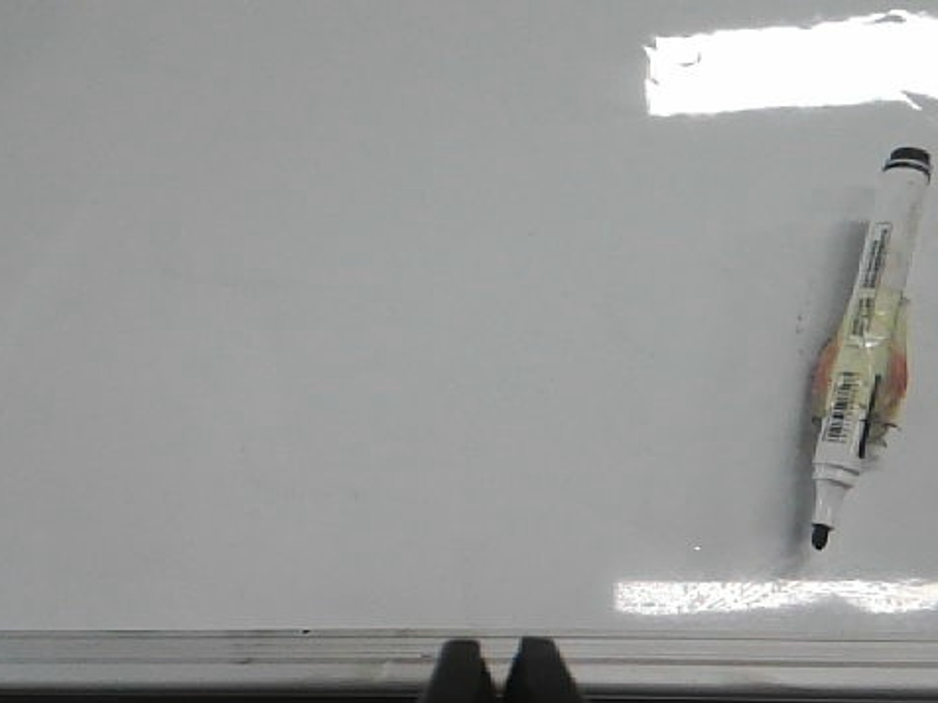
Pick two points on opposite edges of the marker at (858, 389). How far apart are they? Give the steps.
Real size ≈ 13.1 cm
Edges: (830, 531), (907, 148)
Size in pixels = √((907 - 830)² + (531 - 148)²) = 391 px
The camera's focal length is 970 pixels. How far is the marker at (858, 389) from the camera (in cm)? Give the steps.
Depth = focal length · real size / size in pixels = 970 · 13.1 / 391 = 32.5 cm
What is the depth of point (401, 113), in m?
0.370
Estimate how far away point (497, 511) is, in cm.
33.0
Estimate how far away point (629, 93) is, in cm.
36.8
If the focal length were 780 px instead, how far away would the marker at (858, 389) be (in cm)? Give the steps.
Depth = focal length · real size / size in pixels = 780 · 13.1 / 391 = 26.1 cm
